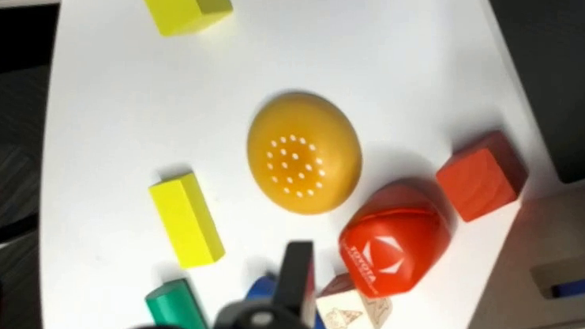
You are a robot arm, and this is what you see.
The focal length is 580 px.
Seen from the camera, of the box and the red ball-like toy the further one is the red ball-like toy.
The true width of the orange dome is 3 inches.
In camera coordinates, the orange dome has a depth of 12 inches.
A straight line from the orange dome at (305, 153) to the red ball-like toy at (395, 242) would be 3 inches long.
